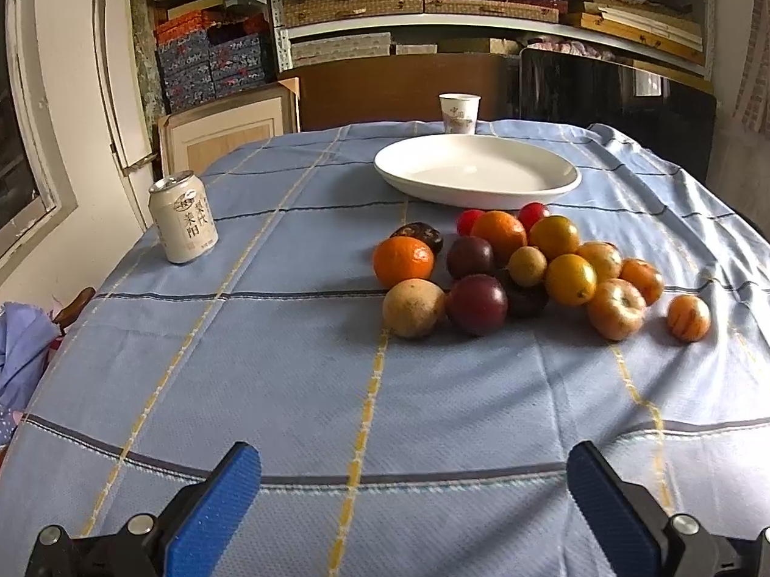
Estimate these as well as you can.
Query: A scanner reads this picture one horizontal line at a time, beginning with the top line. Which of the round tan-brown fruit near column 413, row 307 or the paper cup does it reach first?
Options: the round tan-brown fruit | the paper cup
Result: the paper cup
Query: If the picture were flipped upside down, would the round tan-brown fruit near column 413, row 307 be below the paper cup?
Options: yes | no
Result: no
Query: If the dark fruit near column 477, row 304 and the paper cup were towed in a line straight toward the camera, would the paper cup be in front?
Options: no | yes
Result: no
